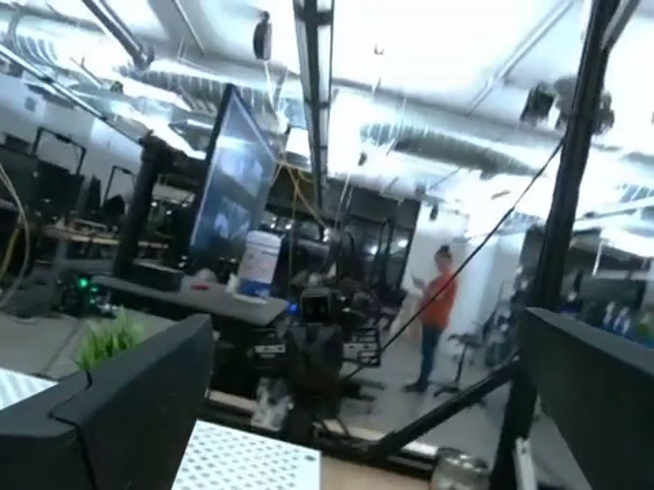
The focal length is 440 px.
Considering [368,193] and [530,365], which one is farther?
[368,193]

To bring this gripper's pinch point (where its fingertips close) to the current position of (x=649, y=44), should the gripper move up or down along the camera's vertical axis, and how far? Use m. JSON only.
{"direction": "up", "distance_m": 1.401}

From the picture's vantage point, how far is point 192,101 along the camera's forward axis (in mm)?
4698

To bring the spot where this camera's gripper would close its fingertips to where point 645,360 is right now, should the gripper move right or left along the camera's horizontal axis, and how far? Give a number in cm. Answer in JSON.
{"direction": "right", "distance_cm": 4.5}

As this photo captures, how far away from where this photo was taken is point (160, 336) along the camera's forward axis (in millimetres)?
90

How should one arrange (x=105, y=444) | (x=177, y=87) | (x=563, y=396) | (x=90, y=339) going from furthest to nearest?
1. (x=177, y=87)
2. (x=90, y=339)
3. (x=563, y=396)
4. (x=105, y=444)

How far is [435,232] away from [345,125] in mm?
1480

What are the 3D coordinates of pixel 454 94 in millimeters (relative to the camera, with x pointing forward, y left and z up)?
(4141, -1190, 1408)

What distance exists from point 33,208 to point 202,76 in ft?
7.163

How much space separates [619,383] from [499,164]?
16.315 ft

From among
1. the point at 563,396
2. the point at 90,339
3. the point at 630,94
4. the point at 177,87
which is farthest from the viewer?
the point at 177,87

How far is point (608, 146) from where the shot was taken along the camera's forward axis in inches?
160.97

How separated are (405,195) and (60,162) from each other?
3687 millimetres

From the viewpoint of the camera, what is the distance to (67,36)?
423.0 centimetres

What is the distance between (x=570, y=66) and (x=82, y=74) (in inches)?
179.91

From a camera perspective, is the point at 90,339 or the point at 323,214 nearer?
the point at 90,339

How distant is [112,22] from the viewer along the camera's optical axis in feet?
12.704

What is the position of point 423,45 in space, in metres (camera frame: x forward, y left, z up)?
(3.592, -0.779, 1.620)

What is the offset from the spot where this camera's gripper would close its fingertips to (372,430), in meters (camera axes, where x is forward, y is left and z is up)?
(0.739, -0.079, -0.339)

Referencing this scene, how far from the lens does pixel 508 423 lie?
2.481 ft

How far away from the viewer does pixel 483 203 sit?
15.611 feet

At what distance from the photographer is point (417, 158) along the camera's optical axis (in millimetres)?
4790

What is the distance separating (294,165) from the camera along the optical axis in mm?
4713

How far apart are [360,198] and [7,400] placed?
4550 millimetres

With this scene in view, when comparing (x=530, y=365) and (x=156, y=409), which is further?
(x=530, y=365)

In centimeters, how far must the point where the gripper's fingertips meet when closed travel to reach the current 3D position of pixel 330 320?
54.3

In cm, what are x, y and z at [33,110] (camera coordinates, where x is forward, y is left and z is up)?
(440.8, 297.2, 135.9)
